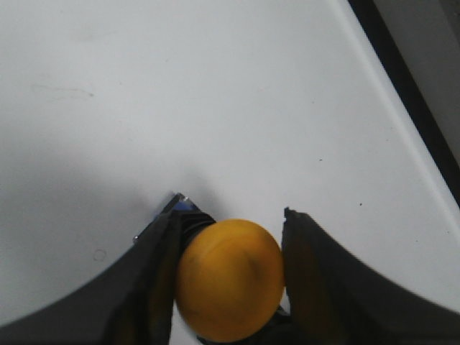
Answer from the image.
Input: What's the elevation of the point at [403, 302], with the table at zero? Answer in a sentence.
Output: Relative to the table, the height of the point at [403, 302] is 12.7 centimetres.
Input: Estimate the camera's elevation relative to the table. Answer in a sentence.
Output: The lens's height over the table is 17.5 centimetres.
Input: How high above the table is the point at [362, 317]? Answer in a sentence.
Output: Measured up from the table, the point at [362, 317] is at 12.5 centimetres.
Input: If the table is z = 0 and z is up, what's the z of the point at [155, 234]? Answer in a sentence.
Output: Measured up from the table, the point at [155, 234] is at 7.3 centimetres.
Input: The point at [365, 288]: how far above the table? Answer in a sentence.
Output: Measured up from the table, the point at [365, 288] is at 12.0 centimetres.
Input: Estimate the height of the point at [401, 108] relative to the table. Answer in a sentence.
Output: Measured up from the table, the point at [401, 108] is at 0.0 centimetres.
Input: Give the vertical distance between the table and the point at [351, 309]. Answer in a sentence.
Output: The point at [351, 309] is 12.1 centimetres above the table.
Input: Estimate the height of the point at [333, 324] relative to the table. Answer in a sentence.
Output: The point at [333, 324] is 11.3 centimetres above the table.
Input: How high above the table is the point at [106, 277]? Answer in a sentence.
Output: Measured up from the table, the point at [106, 277] is at 9.1 centimetres.
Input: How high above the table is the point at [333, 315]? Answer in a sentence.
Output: The point at [333, 315] is 11.3 centimetres above the table.
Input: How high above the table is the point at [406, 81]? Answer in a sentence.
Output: Measured up from the table, the point at [406, 81] is at 0.0 centimetres.
